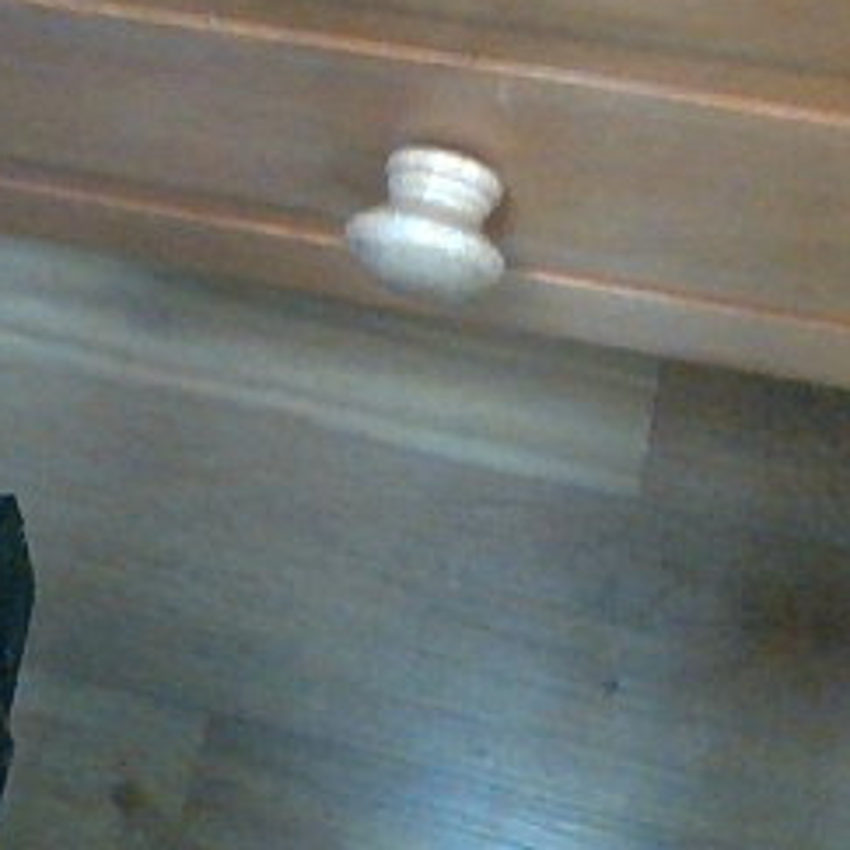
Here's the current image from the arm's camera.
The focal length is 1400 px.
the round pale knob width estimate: 2.1 cm
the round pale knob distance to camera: 21.3 cm
